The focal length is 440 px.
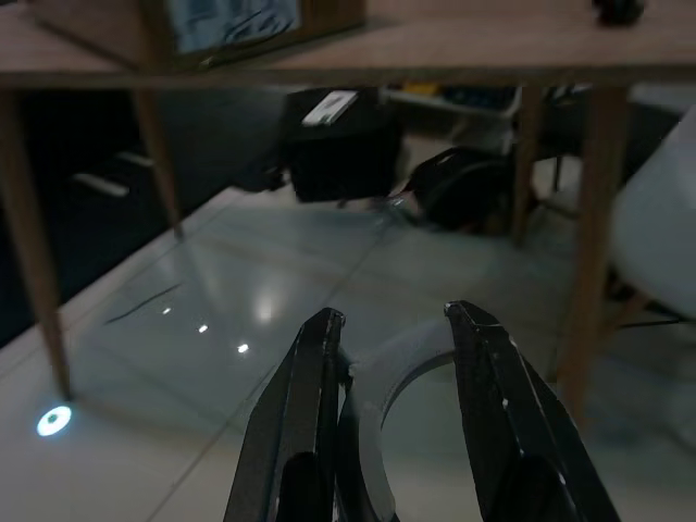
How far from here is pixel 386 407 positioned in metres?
0.090

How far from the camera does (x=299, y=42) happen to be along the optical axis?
0.496 metres

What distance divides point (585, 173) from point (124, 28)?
0.595 meters

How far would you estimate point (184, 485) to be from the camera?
843 mm

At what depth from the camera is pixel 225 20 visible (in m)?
0.427

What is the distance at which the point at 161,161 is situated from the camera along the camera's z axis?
4.064ft

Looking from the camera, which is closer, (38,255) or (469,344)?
(469,344)

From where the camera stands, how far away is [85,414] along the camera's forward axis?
0.963 m

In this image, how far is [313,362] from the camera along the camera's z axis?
8.0 cm

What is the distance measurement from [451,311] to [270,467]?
5.5 centimetres

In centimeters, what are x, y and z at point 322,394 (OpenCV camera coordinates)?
(-0.5, 2.3, 7.4)

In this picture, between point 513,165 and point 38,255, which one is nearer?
point 38,255

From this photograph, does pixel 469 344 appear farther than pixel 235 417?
No

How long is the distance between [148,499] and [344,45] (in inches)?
33.65

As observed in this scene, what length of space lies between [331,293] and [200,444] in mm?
510

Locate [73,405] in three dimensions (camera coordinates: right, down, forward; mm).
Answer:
(-623, 327, 984)

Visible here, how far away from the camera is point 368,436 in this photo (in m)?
0.084
